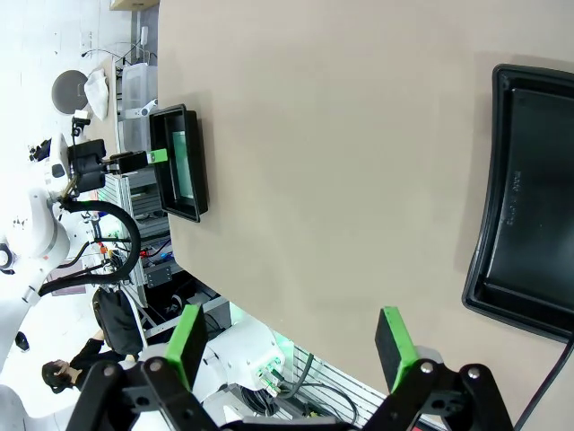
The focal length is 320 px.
From the lens, point (318, 52) is about 30.5 centimetres away.
The 3D distance between point (456, 359) and point (537, 89) comes to 26.0 centimetres.
As for point (537, 89) and point (102, 228), the farther away is point (102, 228).
In this photo, of point (43, 65) and point (406, 268), the one closer to the camera is point (406, 268).
Point (296, 17) is at a depth of 31.0 centimetres.
